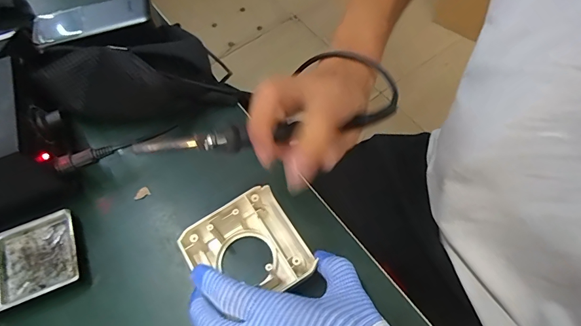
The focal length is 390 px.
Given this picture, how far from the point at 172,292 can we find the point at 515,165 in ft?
1.03

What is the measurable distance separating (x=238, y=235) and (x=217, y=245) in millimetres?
21

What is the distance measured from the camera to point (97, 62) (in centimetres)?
38.7

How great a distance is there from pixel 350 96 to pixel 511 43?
5.51 inches

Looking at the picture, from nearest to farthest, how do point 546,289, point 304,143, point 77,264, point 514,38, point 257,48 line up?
point 304,143
point 514,38
point 77,264
point 546,289
point 257,48

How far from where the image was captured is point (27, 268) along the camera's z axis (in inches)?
13.54

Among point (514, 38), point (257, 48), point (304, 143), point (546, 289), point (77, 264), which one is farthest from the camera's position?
point (257, 48)

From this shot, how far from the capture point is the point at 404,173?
59.8cm

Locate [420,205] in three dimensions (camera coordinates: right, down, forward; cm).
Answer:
(19.7, 6.5, 58.6)

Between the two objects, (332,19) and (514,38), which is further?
(332,19)

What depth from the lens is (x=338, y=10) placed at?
1590 mm

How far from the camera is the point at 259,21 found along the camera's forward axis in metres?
1.55

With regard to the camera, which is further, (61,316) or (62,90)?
(62,90)

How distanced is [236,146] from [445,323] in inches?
20.31

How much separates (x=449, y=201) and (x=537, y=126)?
13.6 cm

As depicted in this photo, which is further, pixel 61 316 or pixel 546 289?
pixel 546 289

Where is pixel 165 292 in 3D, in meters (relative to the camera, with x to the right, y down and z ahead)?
(-0.107, 0.111, 0.334)

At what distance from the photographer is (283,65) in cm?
153.4

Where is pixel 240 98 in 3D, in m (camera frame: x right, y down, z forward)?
(-0.055, -0.071, 0.427)

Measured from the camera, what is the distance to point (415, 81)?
136.8 cm

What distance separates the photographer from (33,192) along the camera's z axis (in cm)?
36.5

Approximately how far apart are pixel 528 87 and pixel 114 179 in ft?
1.22

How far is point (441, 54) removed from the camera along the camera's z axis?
136.9 cm
